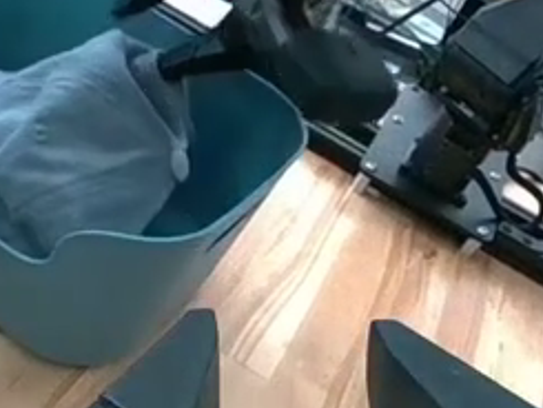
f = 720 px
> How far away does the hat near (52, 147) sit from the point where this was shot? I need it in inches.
14.3
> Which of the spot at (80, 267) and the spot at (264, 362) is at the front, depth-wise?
spot at (80, 267)
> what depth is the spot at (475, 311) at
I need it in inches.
22.0
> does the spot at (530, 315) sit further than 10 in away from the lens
yes
